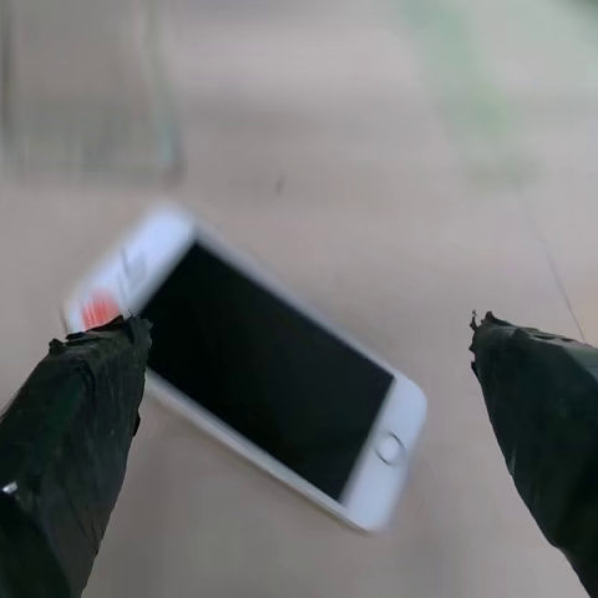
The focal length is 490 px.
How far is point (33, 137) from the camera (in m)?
0.168
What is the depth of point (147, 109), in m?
0.189
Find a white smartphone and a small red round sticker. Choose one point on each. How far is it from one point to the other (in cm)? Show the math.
White smartphone: pixel (208, 293), depth ≈ 15.9 cm
Small red round sticker: pixel (100, 310), depth ≈ 14.8 cm
Gap across the image ≈ 3.2 cm
Depth gap = 15.9 − 14.8 = 1.1 cm
Total distance = √(gap across the image² + depth gap²) = √(3.2² + 1.1²) = 3.4 cm
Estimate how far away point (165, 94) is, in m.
0.196
